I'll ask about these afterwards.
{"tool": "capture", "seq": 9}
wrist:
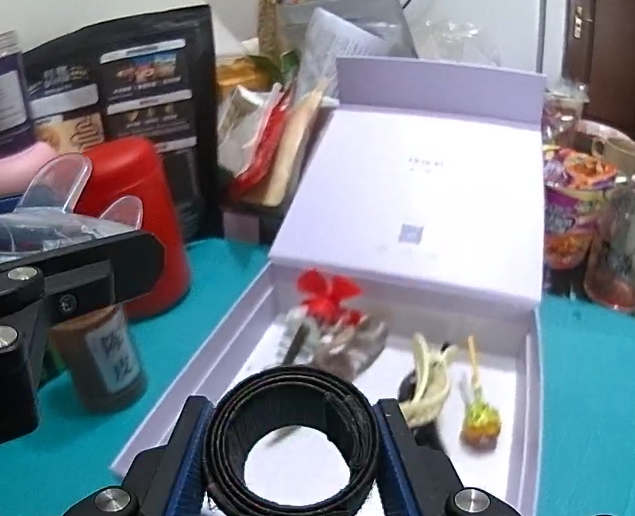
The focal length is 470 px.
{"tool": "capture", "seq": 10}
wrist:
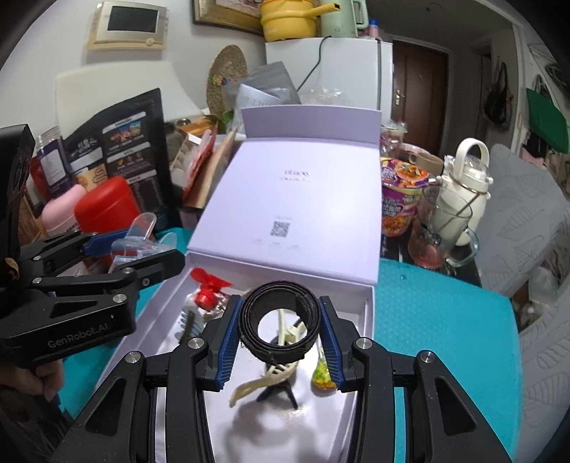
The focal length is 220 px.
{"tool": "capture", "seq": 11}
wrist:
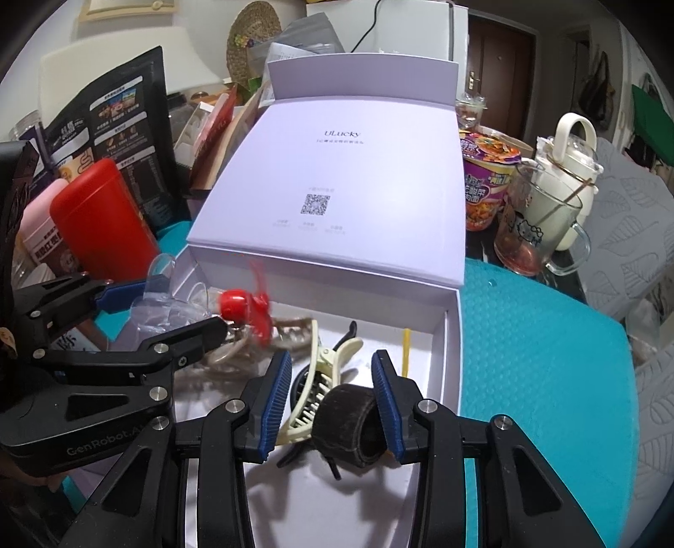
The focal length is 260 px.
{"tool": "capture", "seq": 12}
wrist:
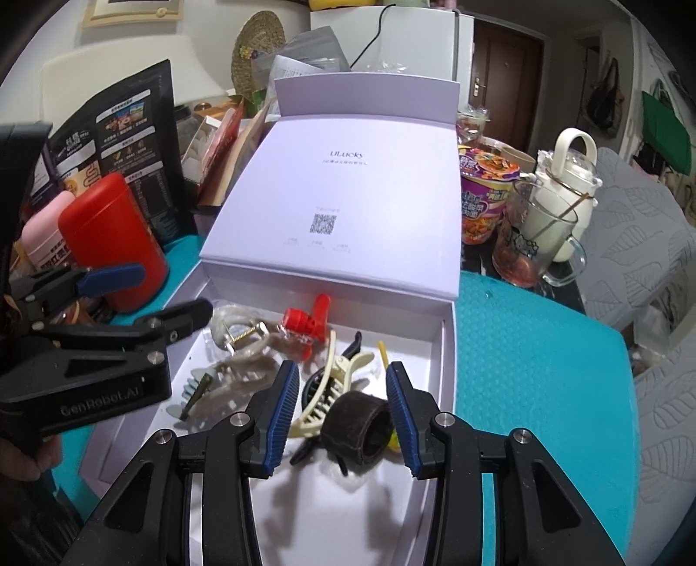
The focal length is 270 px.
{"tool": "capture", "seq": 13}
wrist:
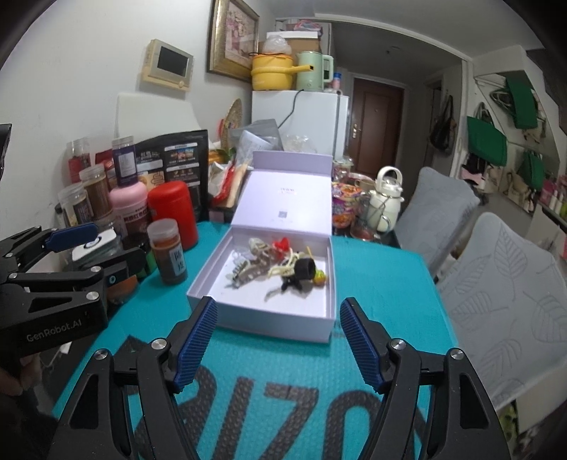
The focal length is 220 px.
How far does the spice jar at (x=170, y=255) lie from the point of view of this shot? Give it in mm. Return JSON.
{"value_mm": 357}
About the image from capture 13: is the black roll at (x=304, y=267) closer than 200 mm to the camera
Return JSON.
{"value": false}
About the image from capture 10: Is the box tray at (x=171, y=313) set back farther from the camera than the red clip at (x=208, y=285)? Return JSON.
{"value": true}
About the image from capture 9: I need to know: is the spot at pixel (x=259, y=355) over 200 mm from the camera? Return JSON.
{"value": true}
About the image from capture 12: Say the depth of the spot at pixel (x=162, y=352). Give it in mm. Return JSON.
{"value_mm": 88}
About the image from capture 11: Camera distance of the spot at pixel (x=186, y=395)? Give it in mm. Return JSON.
{"value_mm": 163}
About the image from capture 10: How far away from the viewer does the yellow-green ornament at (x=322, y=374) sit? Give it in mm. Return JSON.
{"value_mm": 168}
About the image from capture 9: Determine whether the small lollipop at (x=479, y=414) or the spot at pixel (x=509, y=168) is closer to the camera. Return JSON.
{"value": "small lollipop at (x=479, y=414)"}
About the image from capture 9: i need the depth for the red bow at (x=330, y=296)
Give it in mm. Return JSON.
{"value_mm": 328}
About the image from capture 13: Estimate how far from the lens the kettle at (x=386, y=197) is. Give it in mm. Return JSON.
{"value_mm": 560}
